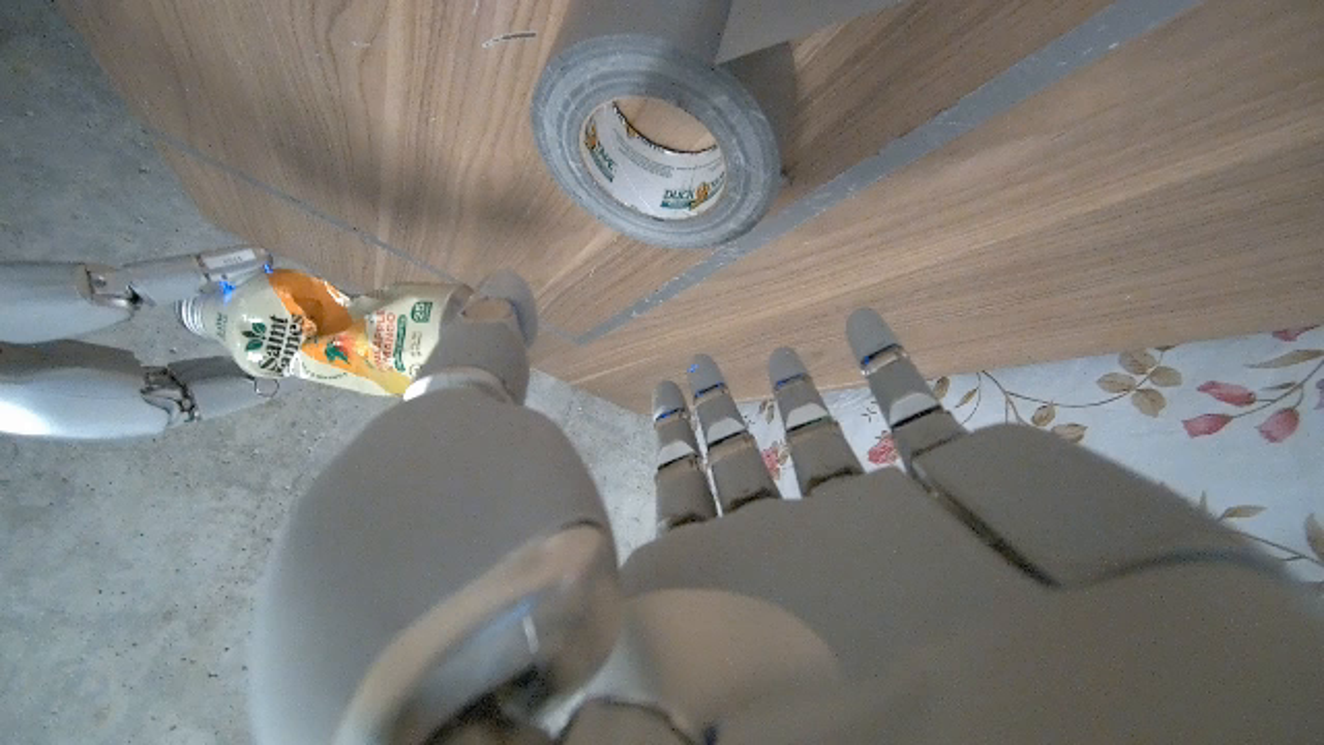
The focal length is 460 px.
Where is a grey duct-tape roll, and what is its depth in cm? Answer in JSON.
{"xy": [683, 197], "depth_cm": 27.4}
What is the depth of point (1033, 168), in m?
0.239
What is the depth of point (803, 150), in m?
0.266
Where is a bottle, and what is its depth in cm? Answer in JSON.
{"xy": [305, 332], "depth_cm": 27.1}
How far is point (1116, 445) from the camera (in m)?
0.345
